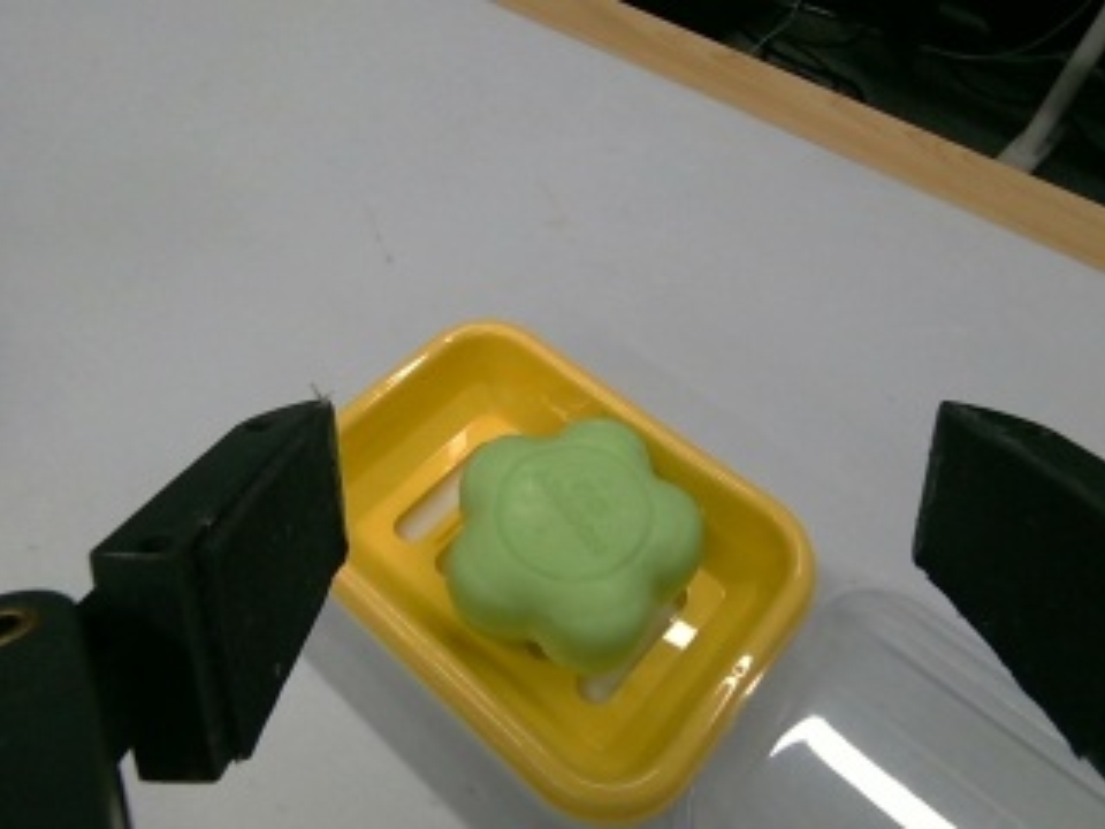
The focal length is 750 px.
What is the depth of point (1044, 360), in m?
0.278
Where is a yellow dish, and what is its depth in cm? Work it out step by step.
Pixel: (609, 751)
Opposite edges: (445, 699), (643, 412)
Span in the image = sqrt((643 - 445)^2 + (699 - 412)^2) = 349 px
Actual span ≈ 9.1 cm
Distance from the camera = focal length * actual span / span in the image = 750 * 9.1 / 349 = 19.6 cm
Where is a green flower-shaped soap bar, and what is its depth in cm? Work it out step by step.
Pixel: (574, 554)
Opposite edges: (463, 492), (683, 582)
Span in the image = sqrt((683 - 463)^2 + (582 - 492)^2) = 238 px
Actual span ≈ 5.9 cm
Distance from the camera = focal length * actual span / span in the image = 750 * 5.9 / 238 = 18.6 cm
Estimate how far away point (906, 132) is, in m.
0.390
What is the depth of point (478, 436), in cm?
23.7
